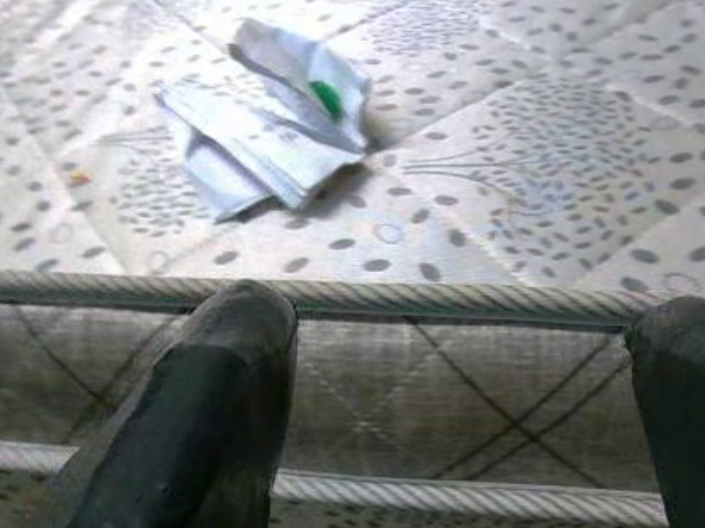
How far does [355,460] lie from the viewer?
24.9cm

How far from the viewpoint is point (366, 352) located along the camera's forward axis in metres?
0.232

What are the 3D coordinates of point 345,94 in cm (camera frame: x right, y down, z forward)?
(-0.3, -7.3, 29.9)

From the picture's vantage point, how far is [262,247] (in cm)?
26.3

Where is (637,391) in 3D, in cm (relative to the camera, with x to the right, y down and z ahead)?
(4.4, 2.0, 10.2)

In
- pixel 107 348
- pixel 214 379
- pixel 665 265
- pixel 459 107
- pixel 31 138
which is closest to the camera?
pixel 214 379

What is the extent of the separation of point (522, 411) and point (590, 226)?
0.232ft

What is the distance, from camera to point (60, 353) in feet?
0.880

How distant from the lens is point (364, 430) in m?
0.240

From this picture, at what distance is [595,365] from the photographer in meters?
0.211

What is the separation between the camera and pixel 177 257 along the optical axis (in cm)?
26.9

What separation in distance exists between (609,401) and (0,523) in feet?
1.090

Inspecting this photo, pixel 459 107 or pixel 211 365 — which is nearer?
pixel 211 365

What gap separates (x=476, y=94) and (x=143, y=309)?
17.0 cm

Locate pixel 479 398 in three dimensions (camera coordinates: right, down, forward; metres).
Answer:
(0.042, 0.044, 0.224)

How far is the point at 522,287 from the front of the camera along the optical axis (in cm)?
21.9

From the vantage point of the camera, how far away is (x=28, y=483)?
31.8cm

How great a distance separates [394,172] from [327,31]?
133 millimetres

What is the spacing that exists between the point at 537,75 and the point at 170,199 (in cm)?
17.2

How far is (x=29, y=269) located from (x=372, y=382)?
14.8 centimetres

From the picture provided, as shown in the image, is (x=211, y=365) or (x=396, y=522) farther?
(x=396, y=522)

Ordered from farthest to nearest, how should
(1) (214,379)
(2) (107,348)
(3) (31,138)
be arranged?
1. (3) (31,138)
2. (2) (107,348)
3. (1) (214,379)

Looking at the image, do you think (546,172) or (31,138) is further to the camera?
(31,138)
